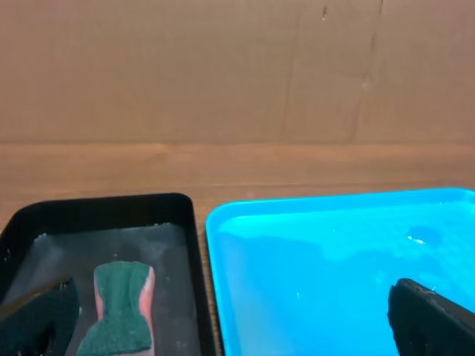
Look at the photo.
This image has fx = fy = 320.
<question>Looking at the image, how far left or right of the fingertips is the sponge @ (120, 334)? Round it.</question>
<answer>Left: 3 inches</answer>
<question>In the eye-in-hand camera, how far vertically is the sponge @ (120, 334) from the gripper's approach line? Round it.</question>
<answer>Down: 5 inches</answer>
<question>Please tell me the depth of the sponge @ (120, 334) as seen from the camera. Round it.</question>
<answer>9 inches</answer>
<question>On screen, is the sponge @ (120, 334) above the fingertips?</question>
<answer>No</answer>
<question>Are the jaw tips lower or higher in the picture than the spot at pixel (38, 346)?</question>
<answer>Higher</answer>
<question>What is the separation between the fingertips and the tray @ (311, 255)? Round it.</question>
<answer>11 inches</answer>
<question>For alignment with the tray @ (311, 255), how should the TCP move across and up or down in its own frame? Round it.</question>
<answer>Right: 3 inches; down: 6 inches</answer>
